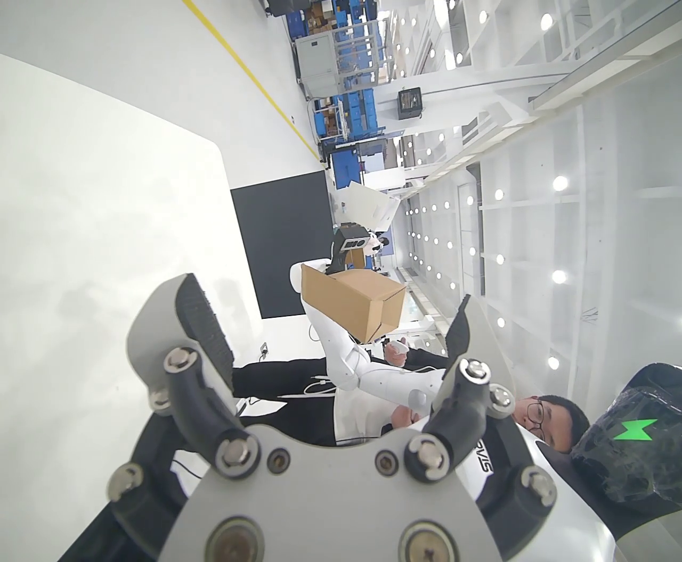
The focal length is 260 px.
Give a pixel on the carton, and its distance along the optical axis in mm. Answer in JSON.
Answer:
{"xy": [346, 301], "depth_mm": 400}

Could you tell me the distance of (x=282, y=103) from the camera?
12.086ft

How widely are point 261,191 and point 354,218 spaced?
0.507m

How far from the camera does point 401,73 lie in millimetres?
5752

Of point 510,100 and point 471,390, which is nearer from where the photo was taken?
point 471,390

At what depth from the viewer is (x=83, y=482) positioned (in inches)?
11.52

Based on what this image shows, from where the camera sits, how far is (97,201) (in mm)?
374

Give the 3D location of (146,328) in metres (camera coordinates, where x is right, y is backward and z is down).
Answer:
(-0.063, -0.083, 0.015)

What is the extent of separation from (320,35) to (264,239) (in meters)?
5.599

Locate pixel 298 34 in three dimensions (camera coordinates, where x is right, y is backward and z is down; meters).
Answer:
(-0.672, -4.673, -4.875)

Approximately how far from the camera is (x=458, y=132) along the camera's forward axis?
240.96 inches

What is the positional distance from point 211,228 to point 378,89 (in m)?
6.042

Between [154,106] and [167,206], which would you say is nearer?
[167,206]

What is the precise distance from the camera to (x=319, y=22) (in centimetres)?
494.8

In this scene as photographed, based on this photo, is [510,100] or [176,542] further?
[510,100]

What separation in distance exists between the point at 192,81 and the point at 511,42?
566.3 centimetres

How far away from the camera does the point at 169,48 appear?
56.28 inches

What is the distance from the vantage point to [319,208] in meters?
1.286
